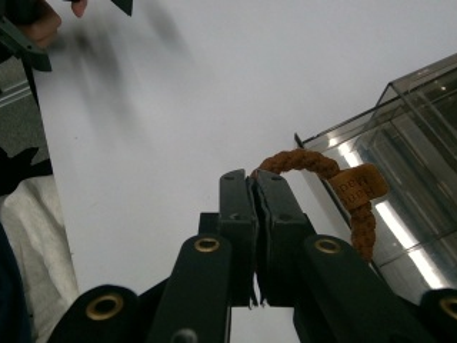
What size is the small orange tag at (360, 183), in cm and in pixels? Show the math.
True size ≈ 1.4 cm
Endpoints: (338, 194), (380, 174)
Size in pixels = √((380 - 338)² + (194 - 174)²) = 47 px
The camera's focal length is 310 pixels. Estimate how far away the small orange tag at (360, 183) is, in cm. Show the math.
Distance from the camera = focal length × true size / size in pixels = 310 × 1.4 / 47 = 9.2 cm
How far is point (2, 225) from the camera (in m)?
0.395
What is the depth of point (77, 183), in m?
0.299
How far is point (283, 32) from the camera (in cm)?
32.8
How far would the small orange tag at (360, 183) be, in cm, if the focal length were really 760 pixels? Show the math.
Distance from the camera = focal length × true size / size in pixels = 760 × 1.4 / 47 = 22.6 cm
